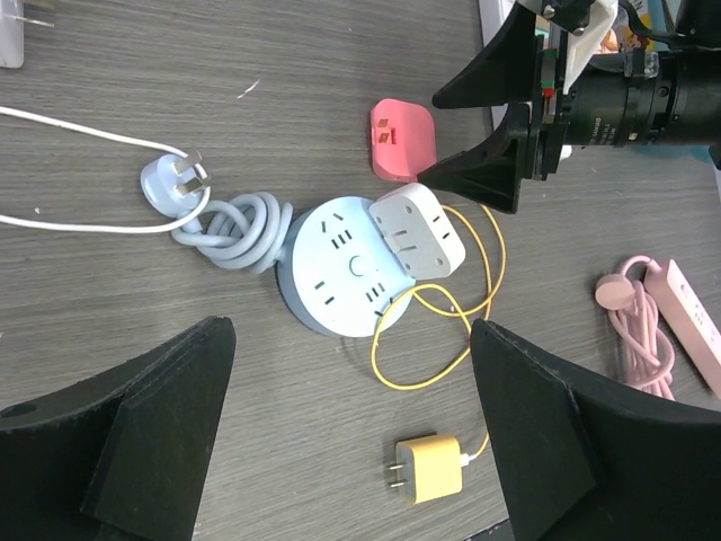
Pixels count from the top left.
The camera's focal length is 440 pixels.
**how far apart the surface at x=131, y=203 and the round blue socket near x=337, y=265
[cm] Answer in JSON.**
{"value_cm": 13.7}

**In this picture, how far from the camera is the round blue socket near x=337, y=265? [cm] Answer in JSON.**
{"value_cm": 30.4}

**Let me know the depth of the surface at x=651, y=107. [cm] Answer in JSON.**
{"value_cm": 25.9}

